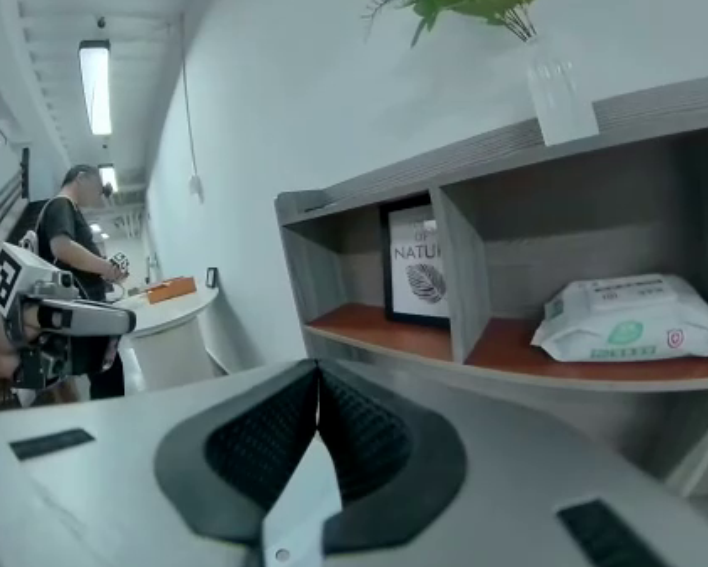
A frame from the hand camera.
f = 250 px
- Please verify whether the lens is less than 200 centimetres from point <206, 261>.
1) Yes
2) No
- 1) Yes
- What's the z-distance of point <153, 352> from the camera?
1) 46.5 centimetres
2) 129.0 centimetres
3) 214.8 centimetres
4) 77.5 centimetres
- 4) 77.5 centimetres
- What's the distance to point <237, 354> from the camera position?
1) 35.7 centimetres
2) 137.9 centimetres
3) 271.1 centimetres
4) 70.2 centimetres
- 2) 137.9 centimetres
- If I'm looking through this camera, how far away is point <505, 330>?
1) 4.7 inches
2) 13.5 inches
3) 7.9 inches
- 2) 13.5 inches
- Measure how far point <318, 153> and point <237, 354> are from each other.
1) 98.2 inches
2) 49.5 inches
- 2) 49.5 inches
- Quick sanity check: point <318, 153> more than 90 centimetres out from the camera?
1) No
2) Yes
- 1) No
